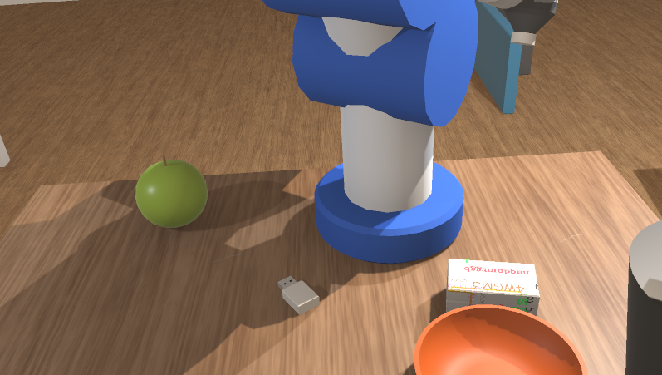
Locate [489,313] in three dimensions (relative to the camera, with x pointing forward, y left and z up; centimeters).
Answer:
(39.9, -10.6, -8.5)

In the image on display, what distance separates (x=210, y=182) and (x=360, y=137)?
0.698 ft

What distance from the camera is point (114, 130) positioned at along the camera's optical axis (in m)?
2.619

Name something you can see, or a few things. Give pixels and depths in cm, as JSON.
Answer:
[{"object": "box", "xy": [492, 284], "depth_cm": 41.2}, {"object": "USB stick", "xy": [298, 295], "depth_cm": 44.4}]

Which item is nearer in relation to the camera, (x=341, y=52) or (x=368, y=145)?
(x=341, y=52)

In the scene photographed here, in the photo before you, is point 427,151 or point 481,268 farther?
point 427,151

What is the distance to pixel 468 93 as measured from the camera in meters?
2.732

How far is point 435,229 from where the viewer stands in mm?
471

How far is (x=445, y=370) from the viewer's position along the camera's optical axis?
381 millimetres

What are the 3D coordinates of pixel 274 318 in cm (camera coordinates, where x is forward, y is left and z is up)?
(43.8, 4.2, -9.6)

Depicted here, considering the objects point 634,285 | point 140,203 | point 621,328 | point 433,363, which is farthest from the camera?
point 140,203

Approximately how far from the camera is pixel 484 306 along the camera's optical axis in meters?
0.400

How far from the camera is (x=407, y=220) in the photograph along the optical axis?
47.2cm

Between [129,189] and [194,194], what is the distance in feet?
0.398

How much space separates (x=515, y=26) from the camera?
2.467 feet

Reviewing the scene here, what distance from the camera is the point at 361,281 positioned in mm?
466

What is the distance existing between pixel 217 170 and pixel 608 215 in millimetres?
1867

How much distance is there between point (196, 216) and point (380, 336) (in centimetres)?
21.0
